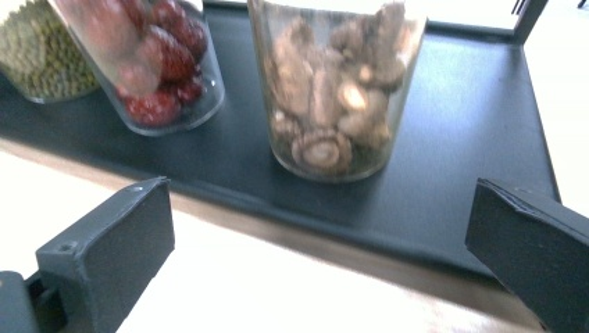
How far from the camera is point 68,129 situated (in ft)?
0.575

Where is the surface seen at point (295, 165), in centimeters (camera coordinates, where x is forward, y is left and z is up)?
(14.1, -0.1, 0.0)

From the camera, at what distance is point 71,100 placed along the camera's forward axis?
0.640 feet

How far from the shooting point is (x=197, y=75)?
0.530 feet

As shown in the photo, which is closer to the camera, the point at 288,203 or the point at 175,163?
the point at 288,203

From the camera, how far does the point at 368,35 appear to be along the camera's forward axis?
0.321ft

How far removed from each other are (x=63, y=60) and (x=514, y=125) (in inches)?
10.33

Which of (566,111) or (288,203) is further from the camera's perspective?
(566,111)

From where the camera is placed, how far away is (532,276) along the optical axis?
0.227 feet

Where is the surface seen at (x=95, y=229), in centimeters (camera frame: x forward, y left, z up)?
(6.0, 4.0, -1.3)

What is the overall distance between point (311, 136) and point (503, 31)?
185 millimetres

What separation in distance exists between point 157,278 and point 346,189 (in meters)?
0.088

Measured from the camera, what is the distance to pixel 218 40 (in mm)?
238

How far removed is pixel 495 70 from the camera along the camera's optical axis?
0.192 meters

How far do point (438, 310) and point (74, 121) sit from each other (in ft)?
0.701

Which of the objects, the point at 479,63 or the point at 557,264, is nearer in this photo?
the point at 557,264

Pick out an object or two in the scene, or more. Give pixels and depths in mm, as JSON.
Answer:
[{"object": "date jar", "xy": [149, 63], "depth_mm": 143}, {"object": "mushroom jar", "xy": [336, 90], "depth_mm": 111}]

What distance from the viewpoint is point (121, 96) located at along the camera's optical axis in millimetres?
156
